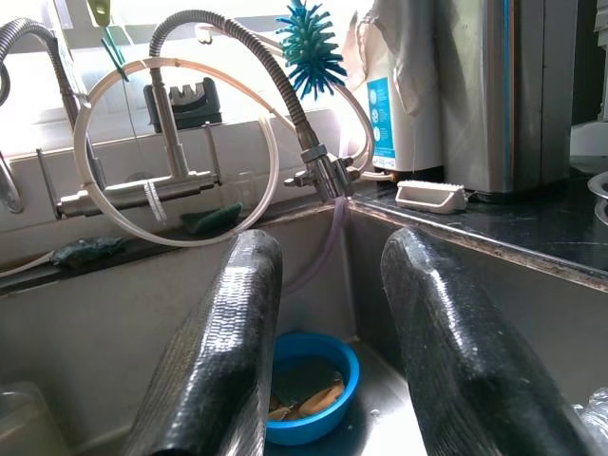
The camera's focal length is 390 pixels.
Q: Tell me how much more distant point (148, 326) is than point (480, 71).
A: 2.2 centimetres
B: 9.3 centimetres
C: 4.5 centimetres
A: B
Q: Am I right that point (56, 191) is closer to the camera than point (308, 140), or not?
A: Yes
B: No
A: B
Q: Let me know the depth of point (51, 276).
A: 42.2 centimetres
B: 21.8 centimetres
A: A
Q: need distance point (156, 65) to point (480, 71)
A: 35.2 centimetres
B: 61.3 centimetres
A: A
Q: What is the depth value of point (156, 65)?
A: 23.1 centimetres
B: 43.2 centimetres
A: B
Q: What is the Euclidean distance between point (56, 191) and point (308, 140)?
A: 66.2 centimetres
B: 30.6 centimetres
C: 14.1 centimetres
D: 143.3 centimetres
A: B
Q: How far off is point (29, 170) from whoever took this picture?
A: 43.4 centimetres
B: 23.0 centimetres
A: A
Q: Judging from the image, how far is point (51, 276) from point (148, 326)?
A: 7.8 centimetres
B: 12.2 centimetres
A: B
